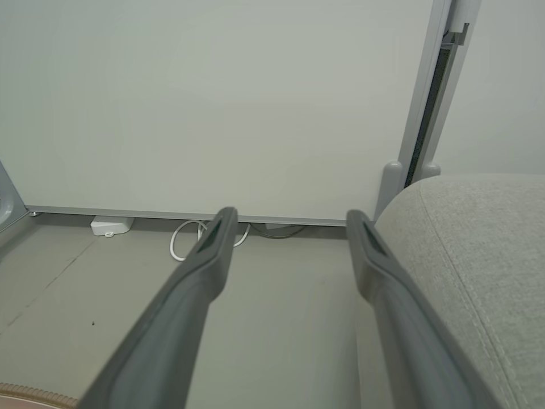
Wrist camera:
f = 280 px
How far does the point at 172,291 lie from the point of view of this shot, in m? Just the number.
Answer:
0.07
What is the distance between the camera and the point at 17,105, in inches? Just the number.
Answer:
24
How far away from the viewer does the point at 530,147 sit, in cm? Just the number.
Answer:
52
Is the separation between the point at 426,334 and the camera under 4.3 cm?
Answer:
no
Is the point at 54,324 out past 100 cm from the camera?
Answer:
no
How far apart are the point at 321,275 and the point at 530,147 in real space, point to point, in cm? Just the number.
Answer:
52
